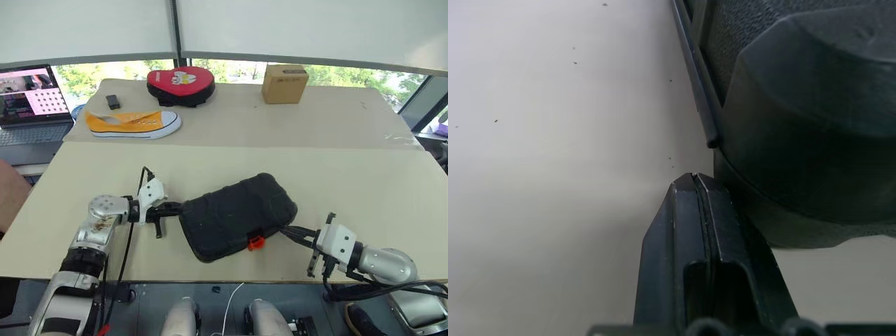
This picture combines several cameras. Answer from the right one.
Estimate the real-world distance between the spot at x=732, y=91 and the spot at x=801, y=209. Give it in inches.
1.3 in

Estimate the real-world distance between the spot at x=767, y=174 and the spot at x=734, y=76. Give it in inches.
1.0 in

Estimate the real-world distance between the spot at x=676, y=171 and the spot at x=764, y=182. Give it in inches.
1.9 in

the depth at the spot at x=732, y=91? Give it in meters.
0.070 m

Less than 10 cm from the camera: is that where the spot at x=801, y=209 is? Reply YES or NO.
YES

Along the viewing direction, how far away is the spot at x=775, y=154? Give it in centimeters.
6.2 cm

